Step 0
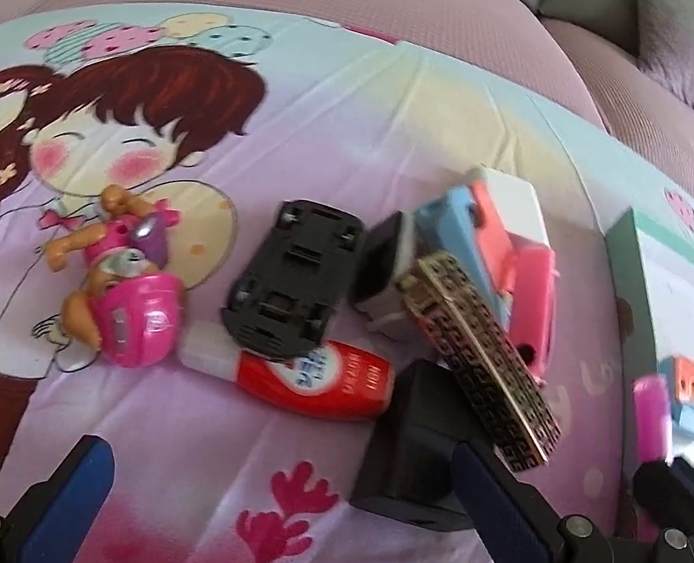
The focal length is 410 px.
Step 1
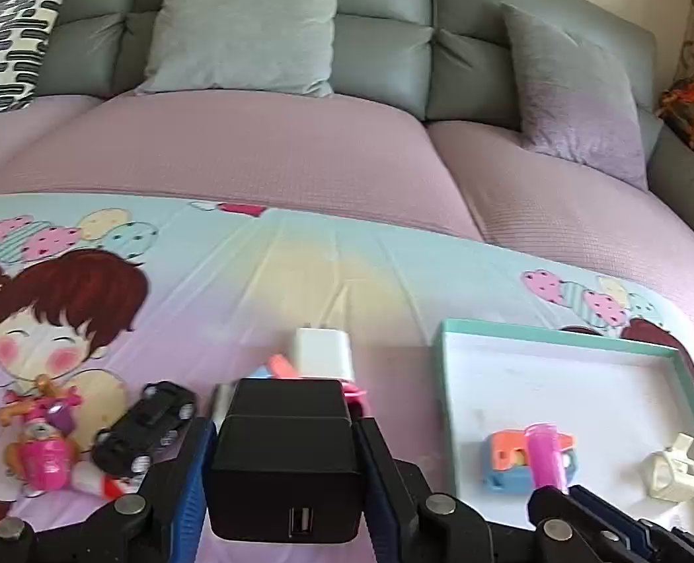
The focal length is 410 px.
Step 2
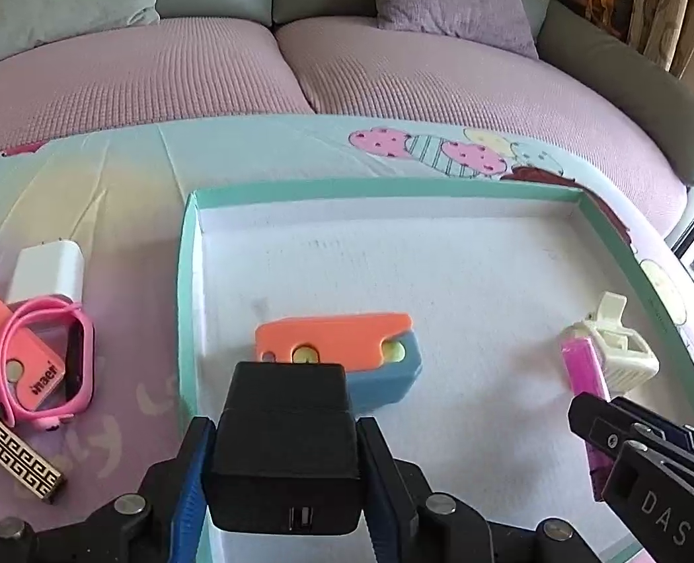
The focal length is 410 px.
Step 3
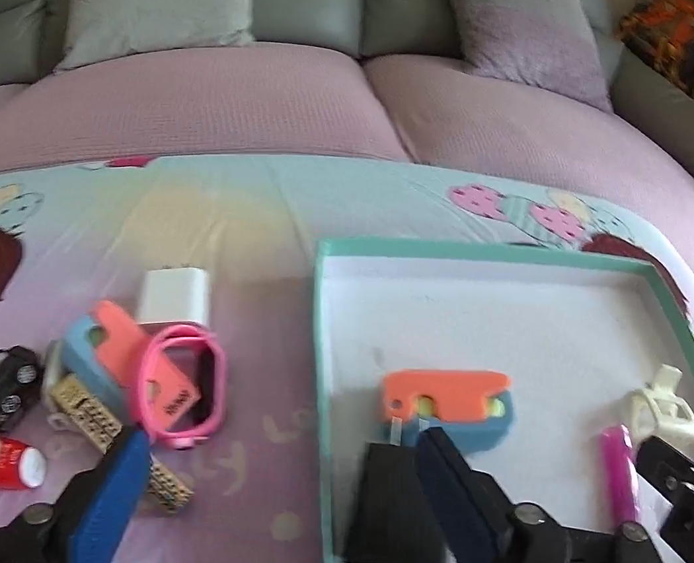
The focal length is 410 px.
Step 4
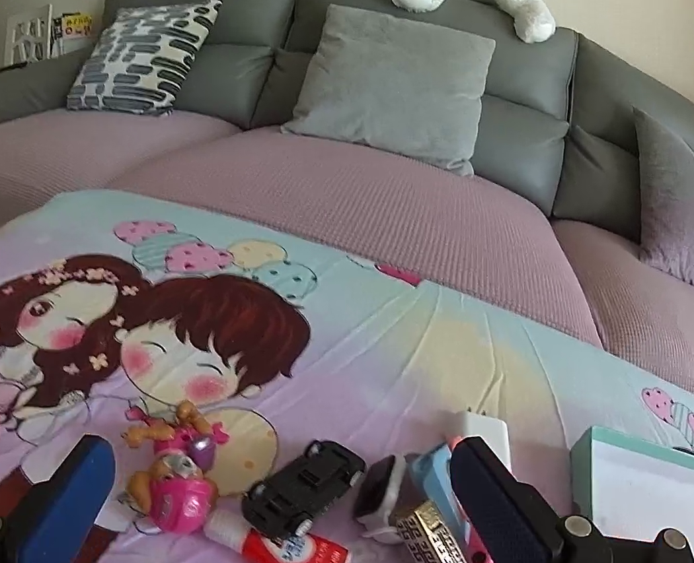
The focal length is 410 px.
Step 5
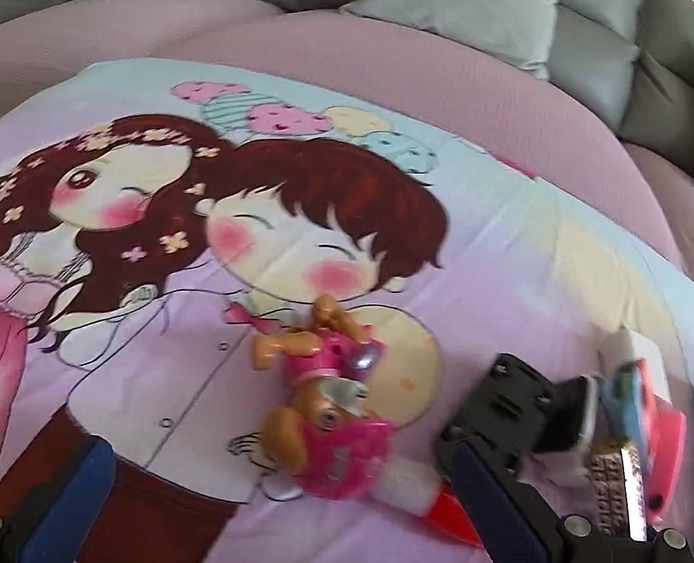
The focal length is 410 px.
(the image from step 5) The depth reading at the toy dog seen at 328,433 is 12 cm.
